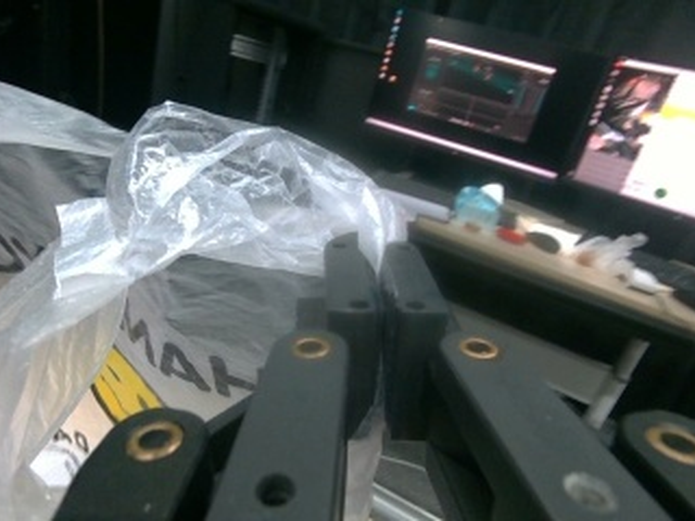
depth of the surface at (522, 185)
1.45 m

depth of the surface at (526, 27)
1.63 m

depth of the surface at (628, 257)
1.21 m

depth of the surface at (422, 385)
0.08 m

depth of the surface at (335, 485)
0.05 m

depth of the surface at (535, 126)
1.37 m

